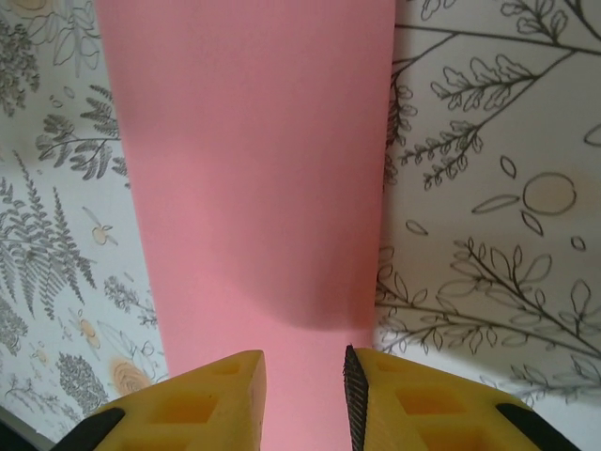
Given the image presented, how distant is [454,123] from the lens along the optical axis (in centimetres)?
7.7

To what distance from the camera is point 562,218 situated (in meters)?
0.074

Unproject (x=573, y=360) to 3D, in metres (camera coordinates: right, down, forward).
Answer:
(0.061, 0.031, 0.082)

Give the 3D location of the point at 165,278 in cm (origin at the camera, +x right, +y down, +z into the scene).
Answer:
(-5.4, 2.1, 14.3)

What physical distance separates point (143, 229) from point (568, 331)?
0.135 metres

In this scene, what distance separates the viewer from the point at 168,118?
113mm

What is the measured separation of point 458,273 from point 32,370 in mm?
301

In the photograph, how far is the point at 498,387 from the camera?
0.306 ft

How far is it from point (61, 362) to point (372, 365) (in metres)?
0.230

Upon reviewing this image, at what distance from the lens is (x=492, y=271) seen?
0.084 meters

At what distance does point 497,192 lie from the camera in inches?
3.05

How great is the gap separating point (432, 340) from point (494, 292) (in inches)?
0.86

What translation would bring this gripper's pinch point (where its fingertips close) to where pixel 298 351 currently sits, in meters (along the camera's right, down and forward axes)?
(-0.003, 0.006, 0.026)

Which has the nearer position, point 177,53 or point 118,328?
point 177,53

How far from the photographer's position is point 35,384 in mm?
266

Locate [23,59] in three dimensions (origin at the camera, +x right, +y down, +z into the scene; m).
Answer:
(-0.106, -0.063, 0.138)

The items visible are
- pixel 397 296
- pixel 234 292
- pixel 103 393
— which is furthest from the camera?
pixel 103 393

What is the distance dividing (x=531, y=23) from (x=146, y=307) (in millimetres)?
160

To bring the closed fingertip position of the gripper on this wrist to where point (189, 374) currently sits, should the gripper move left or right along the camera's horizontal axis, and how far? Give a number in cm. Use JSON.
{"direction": "left", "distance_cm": 2.5}

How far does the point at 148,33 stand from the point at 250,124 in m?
0.042

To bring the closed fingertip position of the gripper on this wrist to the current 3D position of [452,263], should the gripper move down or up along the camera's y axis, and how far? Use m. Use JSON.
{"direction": "up", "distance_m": 0.026}

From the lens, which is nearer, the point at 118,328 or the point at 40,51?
the point at 40,51

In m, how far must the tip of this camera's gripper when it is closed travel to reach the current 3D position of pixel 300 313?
0.022

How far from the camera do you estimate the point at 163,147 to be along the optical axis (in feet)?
0.388

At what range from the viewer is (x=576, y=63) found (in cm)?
6.4

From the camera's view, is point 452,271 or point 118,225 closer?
point 452,271

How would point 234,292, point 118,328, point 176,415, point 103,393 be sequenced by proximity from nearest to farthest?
point 176,415 < point 234,292 < point 118,328 < point 103,393
